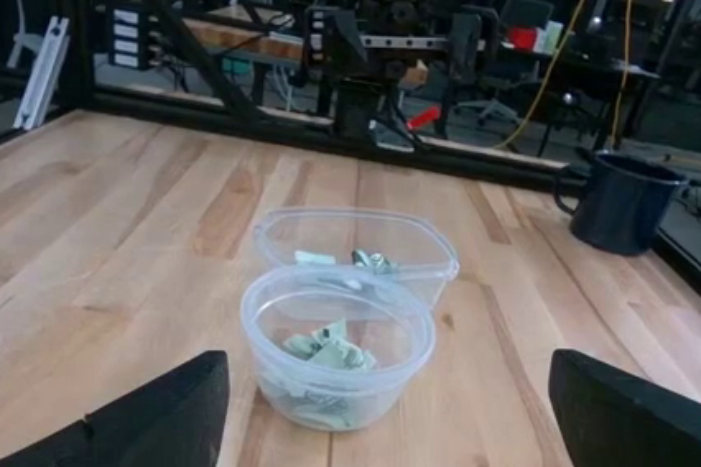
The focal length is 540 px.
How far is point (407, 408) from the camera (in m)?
0.32
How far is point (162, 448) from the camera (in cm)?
7.6
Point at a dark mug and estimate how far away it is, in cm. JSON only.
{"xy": [631, 186], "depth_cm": 55.4}
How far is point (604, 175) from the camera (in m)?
0.57
